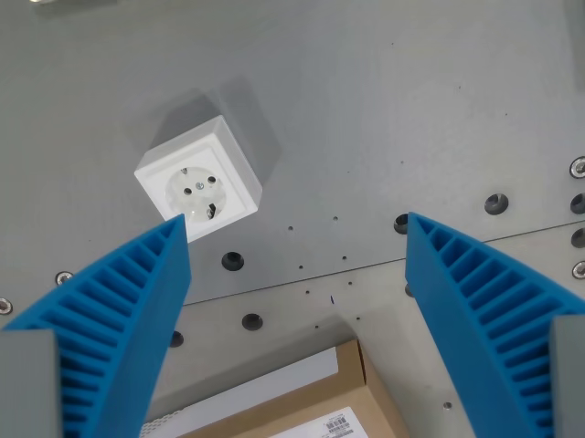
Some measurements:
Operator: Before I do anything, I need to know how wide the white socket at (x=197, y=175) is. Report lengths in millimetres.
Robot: 70 mm.
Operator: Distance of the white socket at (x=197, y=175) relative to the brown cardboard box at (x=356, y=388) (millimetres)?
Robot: 201 mm.
